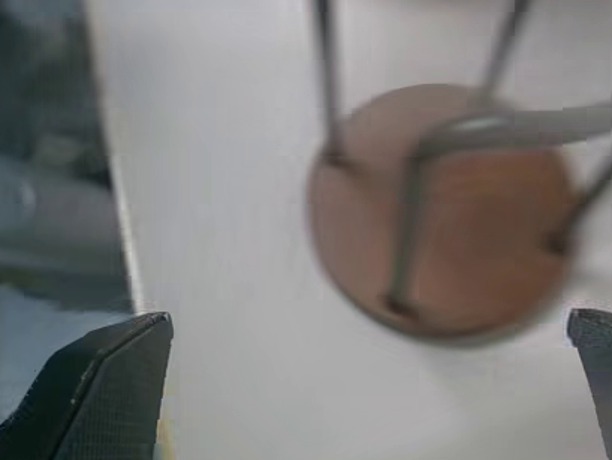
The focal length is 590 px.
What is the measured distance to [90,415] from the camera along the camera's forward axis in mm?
68

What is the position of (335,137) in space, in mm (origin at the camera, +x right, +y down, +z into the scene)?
(12, -38, 248)

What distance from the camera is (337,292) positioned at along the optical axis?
23.2cm

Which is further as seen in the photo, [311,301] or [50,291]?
[50,291]

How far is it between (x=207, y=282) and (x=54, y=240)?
22.3cm

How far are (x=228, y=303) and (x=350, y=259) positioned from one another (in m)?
0.05

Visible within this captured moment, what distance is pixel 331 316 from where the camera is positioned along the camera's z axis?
0.751 feet

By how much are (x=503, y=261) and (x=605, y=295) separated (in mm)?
40

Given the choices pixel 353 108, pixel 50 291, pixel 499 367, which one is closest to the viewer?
pixel 499 367

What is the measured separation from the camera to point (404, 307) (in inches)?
8.70

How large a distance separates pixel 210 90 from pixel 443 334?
0.15m

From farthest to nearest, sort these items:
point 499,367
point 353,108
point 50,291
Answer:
point 50,291
point 353,108
point 499,367

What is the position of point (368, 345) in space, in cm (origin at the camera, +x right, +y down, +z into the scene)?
(2.4, 4.4, 22.4)

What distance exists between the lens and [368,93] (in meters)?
0.26

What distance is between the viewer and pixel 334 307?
0.23m

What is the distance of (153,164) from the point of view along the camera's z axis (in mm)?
258

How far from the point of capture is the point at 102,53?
11.07 inches

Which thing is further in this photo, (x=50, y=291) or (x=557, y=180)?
(x=50, y=291)

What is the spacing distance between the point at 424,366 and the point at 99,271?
12.40 inches

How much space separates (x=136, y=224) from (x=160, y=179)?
0.072 feet

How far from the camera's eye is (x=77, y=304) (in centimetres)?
46.6

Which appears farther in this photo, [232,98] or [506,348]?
[232,98]

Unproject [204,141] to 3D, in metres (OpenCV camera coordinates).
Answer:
(-0.044, -0.038, 0.261)
